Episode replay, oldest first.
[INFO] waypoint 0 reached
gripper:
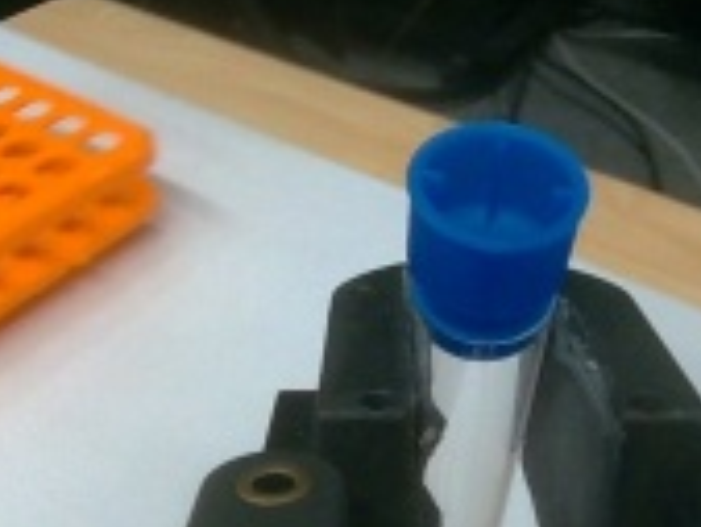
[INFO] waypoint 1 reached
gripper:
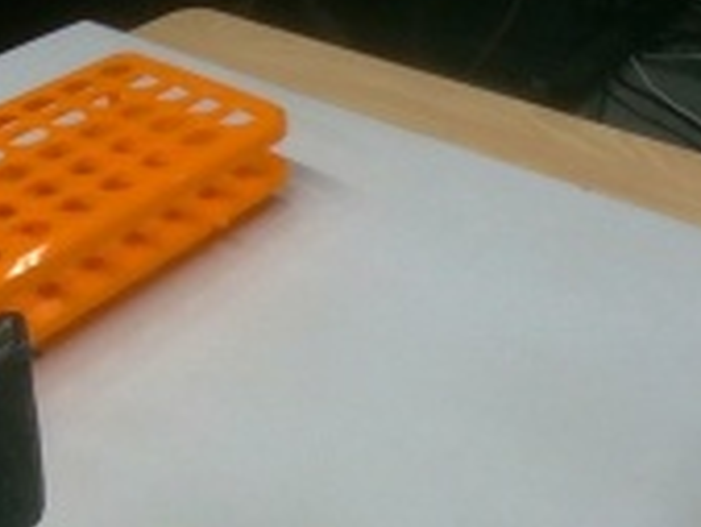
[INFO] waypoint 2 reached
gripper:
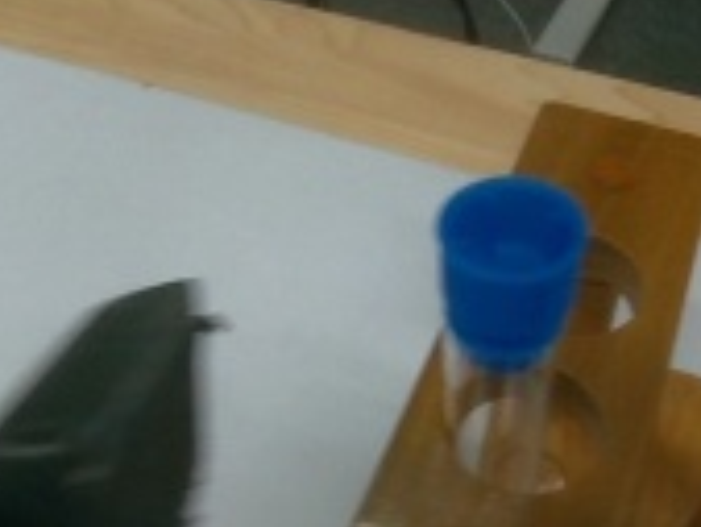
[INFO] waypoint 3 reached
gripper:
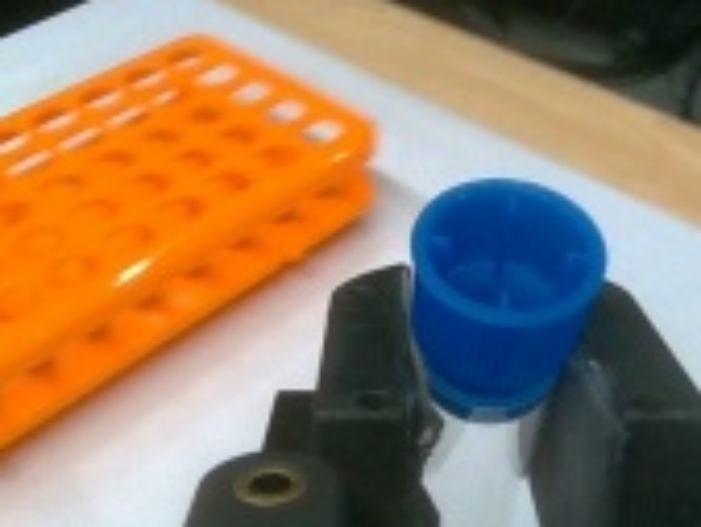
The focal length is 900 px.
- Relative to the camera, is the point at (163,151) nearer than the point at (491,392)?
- no
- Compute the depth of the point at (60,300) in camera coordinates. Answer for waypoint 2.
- 26.1 cm
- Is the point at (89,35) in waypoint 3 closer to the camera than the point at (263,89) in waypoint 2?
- no
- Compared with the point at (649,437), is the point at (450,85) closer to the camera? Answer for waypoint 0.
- no
